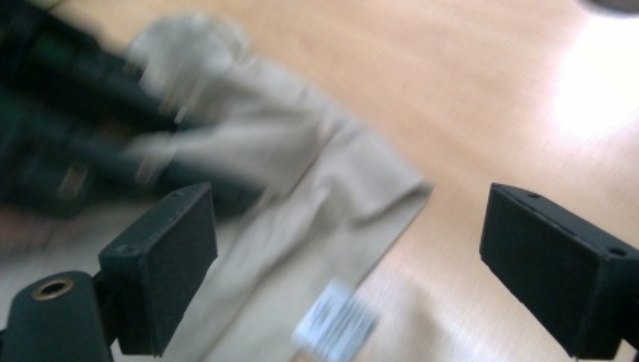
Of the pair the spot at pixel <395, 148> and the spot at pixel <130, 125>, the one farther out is the spot at pixel <395, 148>.
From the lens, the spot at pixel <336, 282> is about 140 millimeters away.
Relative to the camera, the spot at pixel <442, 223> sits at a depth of 153 millimeters.
